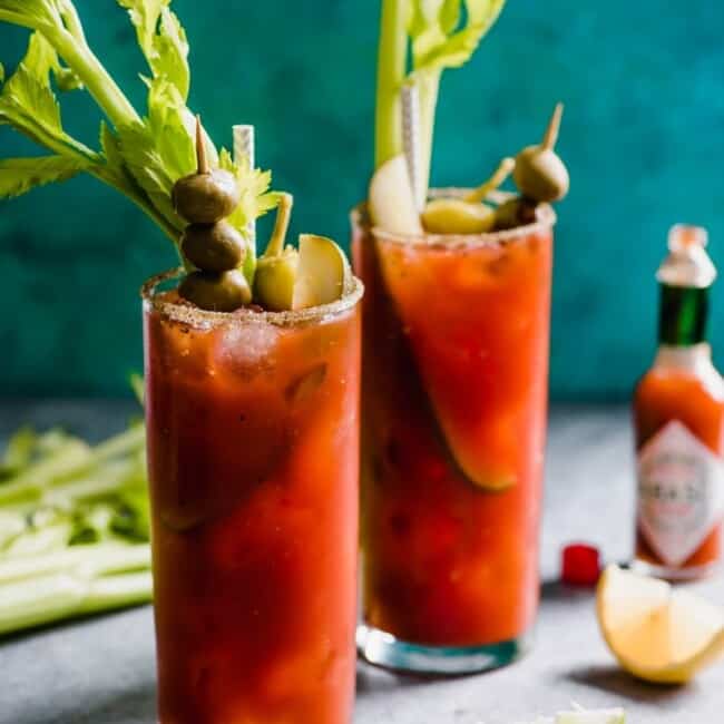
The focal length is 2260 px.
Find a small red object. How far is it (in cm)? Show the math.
Location: (580, 565)
Edge pixels: (579, 543), (581, 585)
Size in pixels = √((581 − 579)² + (585 − 543)²) = 42 px
Physical size ≈ 1.6 cm
Distance from the camera = focal length × physical size / size in pixels = 2260 × 1.6 / 42 = 86.1 cm
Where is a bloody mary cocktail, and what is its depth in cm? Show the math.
Location: (453, 442)
Edge pixels: (443, 669), (460, 238)
Size in pixels = √((460 − 443)² + (669 − 238)²) = 431 px
Physical size ≈ 14.5 cm
Distance from the camera = focal length × physical size / size in pixels = 2260 × 14.5 / 431 = 76.0 cm
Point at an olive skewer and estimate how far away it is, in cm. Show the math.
Location: (211, 236)
Edge pixels: (197, 116), (219, 310)
Size in pixels = √((219 − 197)² + (310 − 116)²) = 195 px
Physical size ≈ 5.6 cm
Distance from the camera = focal length × physical size / size in pixels = 2260 × 5.6 / 195 = 64.9 cm
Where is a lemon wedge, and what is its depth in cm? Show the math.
Location: (657, 627)
Edge pixels: (597, 592), (714, 659)
Size in pixels = √((714 − 597)² + (659 − 592)²) = 135 px
Physical size ≈ 4.7 cm
Distance from the camera = focal length × physical size / size in pixels = 2260 × 4.7 / 135 = 78.7 cm
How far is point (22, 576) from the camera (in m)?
0.82
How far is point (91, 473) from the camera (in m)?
0.91
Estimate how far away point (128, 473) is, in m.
0.90
